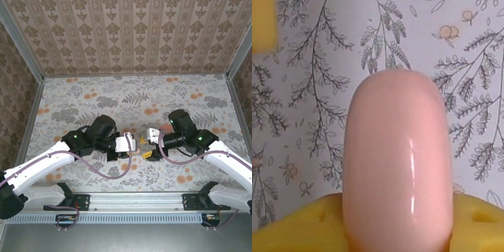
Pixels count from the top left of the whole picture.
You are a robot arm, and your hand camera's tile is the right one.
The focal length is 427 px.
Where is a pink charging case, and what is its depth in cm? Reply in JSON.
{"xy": [398, 172], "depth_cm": 7.1}
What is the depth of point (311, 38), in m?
0.327
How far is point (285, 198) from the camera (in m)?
0.289
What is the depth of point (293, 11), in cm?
33.8
